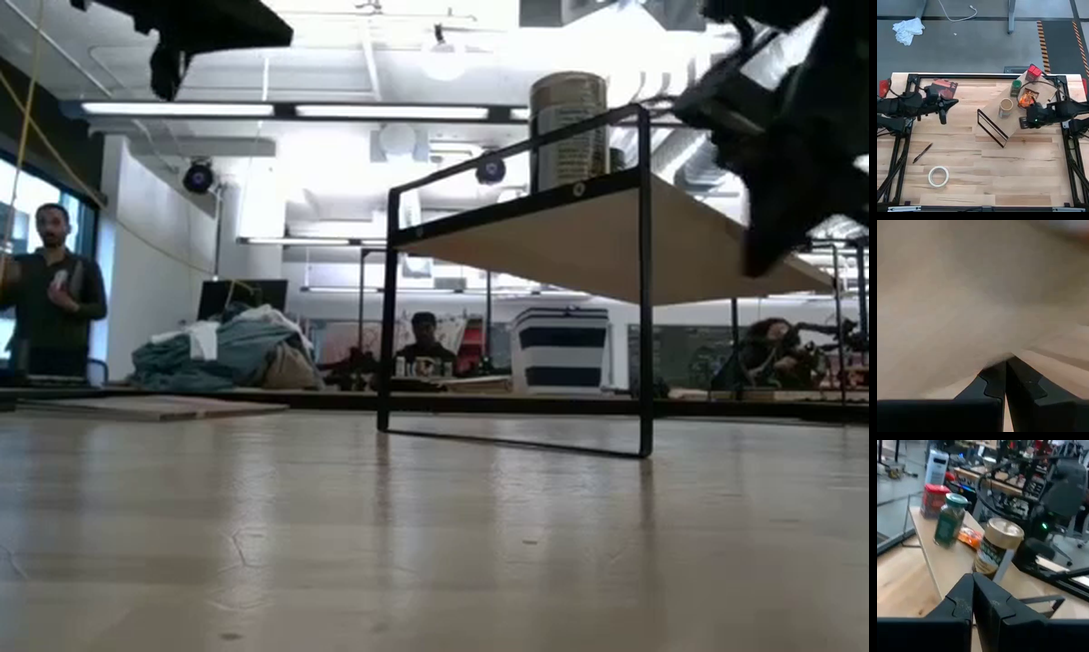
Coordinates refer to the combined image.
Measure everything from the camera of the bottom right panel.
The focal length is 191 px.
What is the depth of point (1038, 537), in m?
0.403
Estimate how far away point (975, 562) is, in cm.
34.1
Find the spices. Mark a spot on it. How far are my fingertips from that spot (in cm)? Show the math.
Where the fingertips would meet: pixel (973, 580), depth ≈ 11.0 cm
Spices: pixel (951, 519), depth ≈ 38.4 cm
Ahead = object depth − fingertip depth = 38.4 − 11.0 = 27.4 cm
Right of the fingertips ≈ -1.8 cm
Down from the fingertips ≈ -7.6 cm
Distance = √(ahead² + right² + down²) = √(27.4² + (-1.8)² + (-7.6)²) = 28.5 cm
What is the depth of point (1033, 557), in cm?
42.4
